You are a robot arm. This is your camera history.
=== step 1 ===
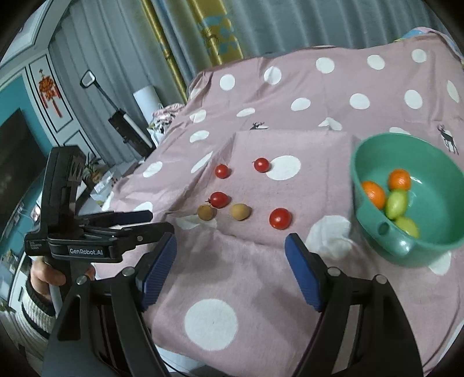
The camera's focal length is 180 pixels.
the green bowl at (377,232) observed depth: 113 millimetres
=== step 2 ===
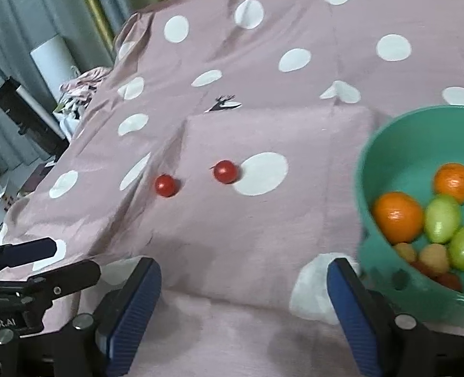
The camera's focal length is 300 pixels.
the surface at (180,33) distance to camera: 646 millimetres
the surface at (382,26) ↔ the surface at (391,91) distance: 190 millimetres
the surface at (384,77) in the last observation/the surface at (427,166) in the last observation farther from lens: the surface at (384,77) in the last observation
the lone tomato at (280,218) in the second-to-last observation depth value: 225 millimetres
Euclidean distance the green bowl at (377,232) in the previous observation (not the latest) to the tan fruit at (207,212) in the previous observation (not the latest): 240 millimetres
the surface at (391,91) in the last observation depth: 386 millimetres
